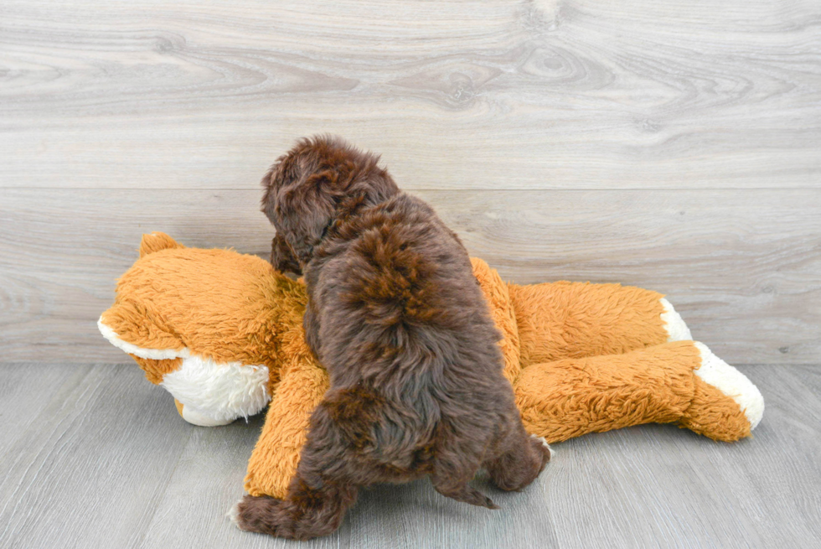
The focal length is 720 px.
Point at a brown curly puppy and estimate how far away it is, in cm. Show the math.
Position in the image: (386, 344)
Edge pixels: (339, 140), (440, 492)
Size in the image = √((440 - 339)² + (492 - 140)²) = 366 px
True size ≈ 29.9 cm
Depth = focal length · true size / size in the image = 720 · 29.9 / 366 = 58.8 cm
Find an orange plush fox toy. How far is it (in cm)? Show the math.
Position in the image: (540, 344)
Edge pixels: (98, 323), (756, 389)
Size in the image = √((756 - 98)² + (389 - 323)²) = 661 px
True size ≈ 66.2 cm
Depth = focal length · true size / size in the image = 720 · 66.2 / 661 = 72.1 cm
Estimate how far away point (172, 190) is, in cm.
79.1
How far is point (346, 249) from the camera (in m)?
0.604
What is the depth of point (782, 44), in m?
0.755
